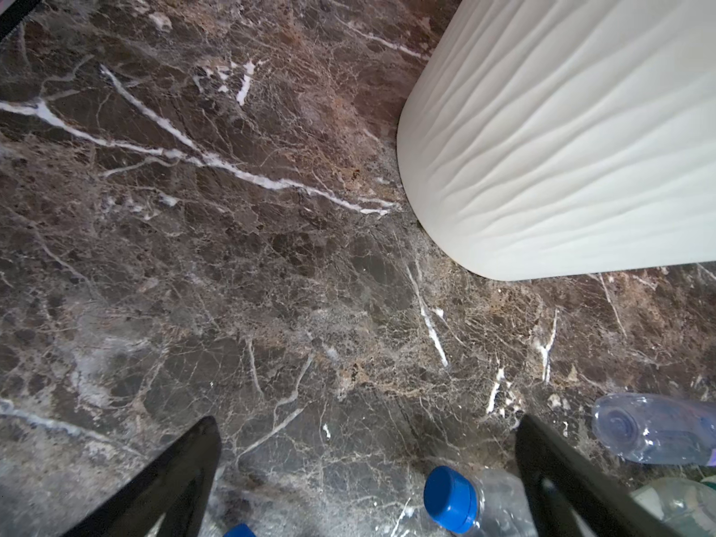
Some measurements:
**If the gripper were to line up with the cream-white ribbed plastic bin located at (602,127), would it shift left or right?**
Right

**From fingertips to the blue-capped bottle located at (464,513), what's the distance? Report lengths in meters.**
~0.150 meters

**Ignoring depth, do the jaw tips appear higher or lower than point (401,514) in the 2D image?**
Higher

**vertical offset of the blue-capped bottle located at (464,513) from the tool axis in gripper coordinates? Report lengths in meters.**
0.130 meters down

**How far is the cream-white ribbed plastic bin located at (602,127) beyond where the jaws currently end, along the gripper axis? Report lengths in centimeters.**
~7.3 centimeters

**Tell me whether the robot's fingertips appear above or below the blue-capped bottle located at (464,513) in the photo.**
Above

